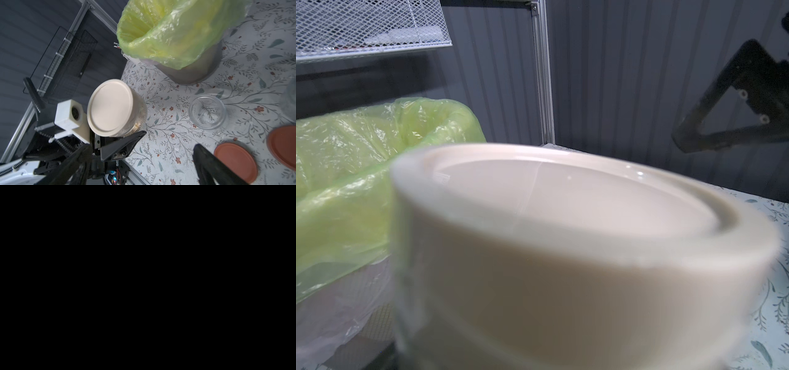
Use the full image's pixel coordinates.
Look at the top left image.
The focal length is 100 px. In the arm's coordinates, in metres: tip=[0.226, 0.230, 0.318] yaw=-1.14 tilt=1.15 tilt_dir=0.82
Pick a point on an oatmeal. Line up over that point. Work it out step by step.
Oatmeal: at (138, 126)
Where the gripper would land: (213, 155)
Error right in the image ≈ -0.051 m
Error up in the image ≈ 0.035 m
Image right, in the arm's axes = (cos(yaw), sin(yaw)) = (cos(-1.14), sin(-1.14)) = (0.418, -0.909)
Image up, in the arm's axes = (-sin(yaw), cos(yaw)) = (0.909, 0.418)
Move = error right × image right + error up × image up = -0.051 × (0.418, -0.909) + 0.035 × (0.909, 0.418) = (0.010, 0.061) m
New position = tip + move = (0.226, 0.230) + (0.010, 0.061) = (0.236, 0.291) m
Distance to move = √(0.010² + 0.061²) = 0.062 m
Lined up to begin with (within 0.02 m)? 0.062 ≥ 0.02, so no
